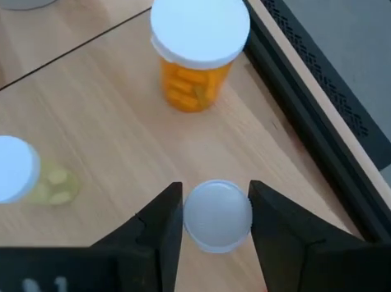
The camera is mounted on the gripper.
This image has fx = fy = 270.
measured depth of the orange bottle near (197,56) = 0.116 m
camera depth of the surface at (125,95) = 0.179 m
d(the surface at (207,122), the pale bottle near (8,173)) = 0.115 m
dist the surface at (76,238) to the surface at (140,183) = 0.048 m
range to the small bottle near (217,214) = 0.100 m
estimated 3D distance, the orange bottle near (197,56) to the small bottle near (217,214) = 0.066 m
